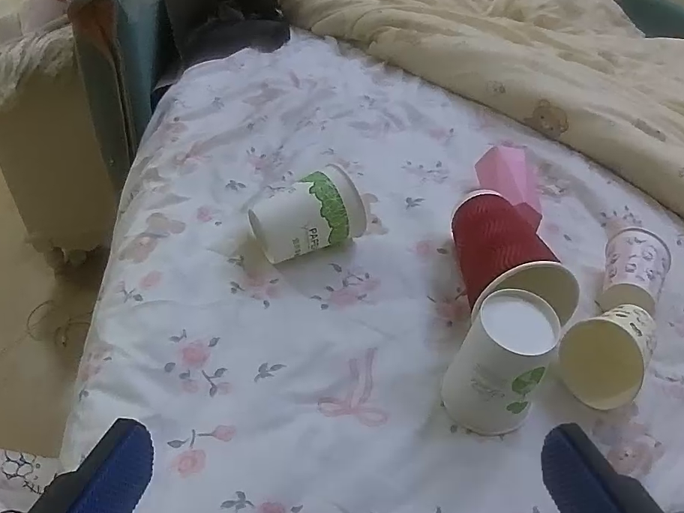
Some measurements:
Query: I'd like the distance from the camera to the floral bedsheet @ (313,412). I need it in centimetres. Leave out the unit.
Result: 29.6
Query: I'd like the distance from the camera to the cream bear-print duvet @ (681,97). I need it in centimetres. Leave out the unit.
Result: 64.1
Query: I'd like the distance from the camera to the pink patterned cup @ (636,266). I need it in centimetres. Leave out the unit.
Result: 35.1
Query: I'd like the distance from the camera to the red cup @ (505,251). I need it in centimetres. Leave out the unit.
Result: 32.3
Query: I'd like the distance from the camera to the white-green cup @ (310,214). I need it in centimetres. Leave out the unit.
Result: 36.6
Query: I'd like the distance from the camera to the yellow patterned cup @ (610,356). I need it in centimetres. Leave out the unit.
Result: 28.9
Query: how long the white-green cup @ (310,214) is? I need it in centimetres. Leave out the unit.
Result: 9.2
